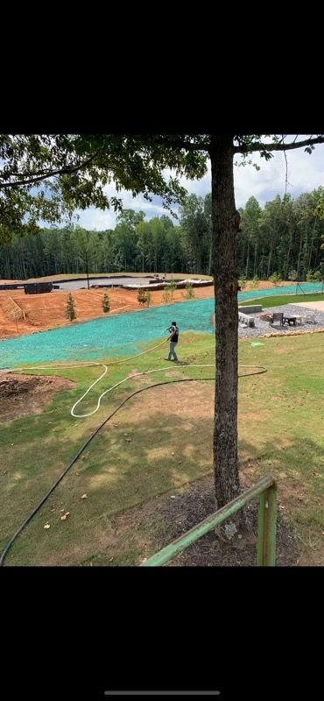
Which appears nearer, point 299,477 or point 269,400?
point 299,477

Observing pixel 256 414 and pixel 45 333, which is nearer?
pixel 256 414

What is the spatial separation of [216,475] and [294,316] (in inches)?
600

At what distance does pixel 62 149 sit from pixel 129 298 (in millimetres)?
30641

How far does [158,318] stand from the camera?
22.3 metres

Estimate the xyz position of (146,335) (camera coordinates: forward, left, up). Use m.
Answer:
(17.28, 0.78, 0.78)

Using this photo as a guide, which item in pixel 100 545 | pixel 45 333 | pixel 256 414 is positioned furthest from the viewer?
pixel 45 333

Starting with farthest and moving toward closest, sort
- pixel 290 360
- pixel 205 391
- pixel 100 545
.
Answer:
pixel 290 360, pixel 205 391, pixel 100 545

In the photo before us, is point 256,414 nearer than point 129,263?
Yes

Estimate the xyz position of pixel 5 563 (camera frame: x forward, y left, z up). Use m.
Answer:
(3.58, 1.64, -2.24)

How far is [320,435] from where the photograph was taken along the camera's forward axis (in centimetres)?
590

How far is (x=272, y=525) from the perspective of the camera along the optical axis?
5.15ft

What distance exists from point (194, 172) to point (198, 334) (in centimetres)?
1166

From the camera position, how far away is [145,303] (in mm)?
29047

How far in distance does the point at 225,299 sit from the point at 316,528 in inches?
111

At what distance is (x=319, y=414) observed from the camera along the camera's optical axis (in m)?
6.73

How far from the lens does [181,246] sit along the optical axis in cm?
6531

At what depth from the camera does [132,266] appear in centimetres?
7250

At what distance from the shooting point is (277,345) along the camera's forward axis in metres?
13.0

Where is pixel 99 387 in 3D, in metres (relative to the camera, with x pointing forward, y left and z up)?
(9.11, 1.67, -0.99)

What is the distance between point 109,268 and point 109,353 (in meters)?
63.0

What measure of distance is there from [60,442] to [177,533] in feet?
10.3

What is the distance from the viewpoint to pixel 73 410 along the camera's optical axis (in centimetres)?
769
